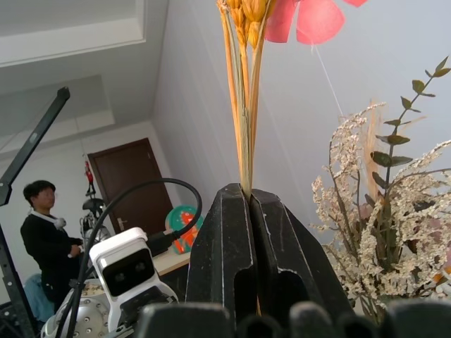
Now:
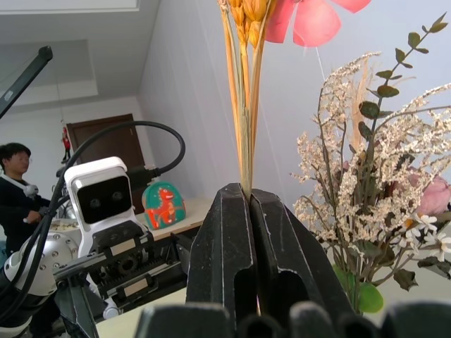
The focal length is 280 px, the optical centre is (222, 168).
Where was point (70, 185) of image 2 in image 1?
[95, 263]
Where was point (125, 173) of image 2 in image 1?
[145, 244]
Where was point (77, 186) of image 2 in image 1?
[102, 266]
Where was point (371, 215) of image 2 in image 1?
[396, 271]
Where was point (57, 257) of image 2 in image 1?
[89, 322]
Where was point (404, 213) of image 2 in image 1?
[430, 268]
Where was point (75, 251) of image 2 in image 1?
[105, 314]
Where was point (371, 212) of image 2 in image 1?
[395, 269]
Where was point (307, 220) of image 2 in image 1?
hidden
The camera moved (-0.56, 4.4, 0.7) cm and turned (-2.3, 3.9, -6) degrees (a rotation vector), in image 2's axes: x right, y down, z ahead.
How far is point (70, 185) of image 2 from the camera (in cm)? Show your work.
In image 1: (95, 263)
Lens distortion: small
With the camera's turn undone = (95, 263) rotated by (2.3, -3.9, 6) degrees = (64, 239)
Disparity in y = 239 - 185 = 54 px
Pixels from centre = 239 - 168 = 71 px
Depth = (focal length * move down - pixels from centre * move ahead) / disparity = (280 * 4.4 - 71 * 0.7) / 54 = (1232 - 49.7) / 54 = 1182.3 / 54 = 21.9 cm
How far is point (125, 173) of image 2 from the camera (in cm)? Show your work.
In image 1: (145, 244)
Lens distortion: small
With the camera's turn undone = (145, 244) rotated by (2.3, -3.9, 6) degrees = (118, 224)
Disparity in y = 224 - 173 = 51 px
Pixels from centre = 224 - 168 = 56 px
Depth = (focal length * move down - pixels from centre * move ahead) / disparity = (280 * 4.4 - 56 * 0.7) / 51 = (1232 - 39.2) / 51 = 1192.8 / 51 = 23.4 cm
